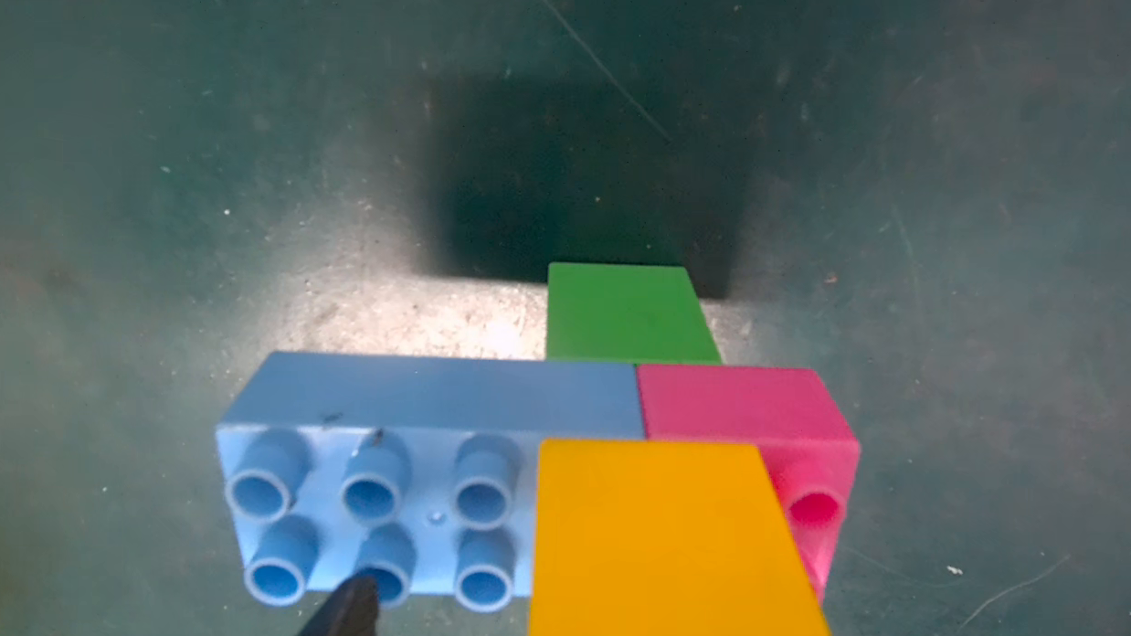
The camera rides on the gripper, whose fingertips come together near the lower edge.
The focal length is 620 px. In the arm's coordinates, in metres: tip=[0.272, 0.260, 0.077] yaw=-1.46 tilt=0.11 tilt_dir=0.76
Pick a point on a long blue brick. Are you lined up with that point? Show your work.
Long blue brick: pixel (375, 452)
Where the gripper would land: (567, 375)
Error right in the picture ~ -0.025 m
Error up in the picture ~ 0.027 m, after correcting for the viewing angle (in raw pixels, the point is below the landing spot)
Picture right, in the arm's axes = (cos(yaw), sin(yaw)) = (cos(-1.46), sin(-1.46)) = (0.111, -0.994)
Picture up, in the arm's axes = (-sin(yaw), cos(yaw)) = (0.994, 0.111)
Move = error right * picture right + error up * picture up = -0.025 * (0.111, -0.994) + 0.027 * (0.994, 0.111) = (0.024, 0.028) m
New position = tip + move = (0.272, 0.260) + (0.024, 0.028) = (0.296, 0.288) m
Length of the move = sqrt(0.024**2 + 0.028**2) = 0.037 m
Lined up (within 0.02 m)? 0.037 >= 0.02, so no
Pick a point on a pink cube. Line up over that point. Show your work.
Pink cube: pixel (771, 407)
Where the gripper would land: (567, 375)
Error right in the picture ~ 0.032 m
Error up in the picture ~ 0.031 m, after correcting for the viewing angle (in raw pixels, the point is below the landing spot)
Picture right, in the arm's axes = (cos(yaw), sin(yaw)) = (cos(-1.46), sin(-1.46)) = (0.111, -0.994)
Picture up, in the arm's axes = (-sin(yaw), cos(yaw)) = (0.994, 0.111)
Move = error right * picture right + error up * picture up = 0.032 * (0.111, -0.994) + 0.031 * (0.994, 0.111) = (0.034, -0.028) m
New position = tip + move = (0.272, 0.260) + (0.034, -0.028) = (0.306, 0.232) m
Length of the move = sqrt(0.034**2 + (-0.028)**2) = 0.044 m
Lined up to begin with (within 0.02 m)? 0.044 >= 0.02, so no
